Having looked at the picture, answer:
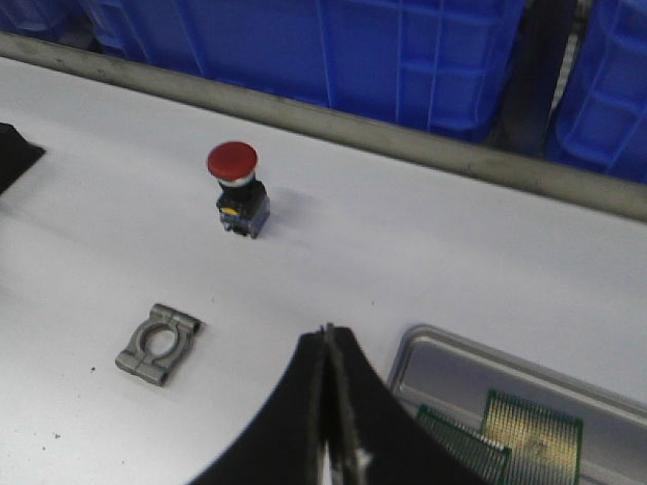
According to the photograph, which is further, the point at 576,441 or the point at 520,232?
the point at 520,232

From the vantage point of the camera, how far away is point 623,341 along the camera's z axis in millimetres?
371

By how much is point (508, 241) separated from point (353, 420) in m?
0.379

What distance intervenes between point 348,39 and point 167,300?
0.822 feet

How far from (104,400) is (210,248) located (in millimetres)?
139

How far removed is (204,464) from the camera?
0.328 m

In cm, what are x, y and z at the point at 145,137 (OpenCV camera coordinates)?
(-18.0, -10.6, 51.6)

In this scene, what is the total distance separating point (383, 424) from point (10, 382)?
1.230ft

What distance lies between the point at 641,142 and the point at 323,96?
26.1 centimetres

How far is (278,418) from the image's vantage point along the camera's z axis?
0.079 metres

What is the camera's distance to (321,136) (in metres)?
0.504

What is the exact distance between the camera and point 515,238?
428 mm

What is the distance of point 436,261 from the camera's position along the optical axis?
1.367ft

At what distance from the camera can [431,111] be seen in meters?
0.436

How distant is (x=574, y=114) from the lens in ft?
1.319

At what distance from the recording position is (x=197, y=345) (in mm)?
378

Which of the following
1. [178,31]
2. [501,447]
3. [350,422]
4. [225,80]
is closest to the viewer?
[350,422]

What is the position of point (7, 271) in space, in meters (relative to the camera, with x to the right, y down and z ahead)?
(-0.260, 0.024, 0.423)

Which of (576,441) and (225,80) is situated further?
(225,80)

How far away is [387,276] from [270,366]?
116mm

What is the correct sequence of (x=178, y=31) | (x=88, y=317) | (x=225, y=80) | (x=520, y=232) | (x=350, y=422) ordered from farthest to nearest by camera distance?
(x=225, y=80)
(x=178, y=31)
(x=520, y=232)
(x=88, y=317)
(x=350, y=422)

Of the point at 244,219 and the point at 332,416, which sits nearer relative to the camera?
the point at 332,416

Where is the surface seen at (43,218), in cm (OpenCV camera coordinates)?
(-25.0, -2.1, 45.6)
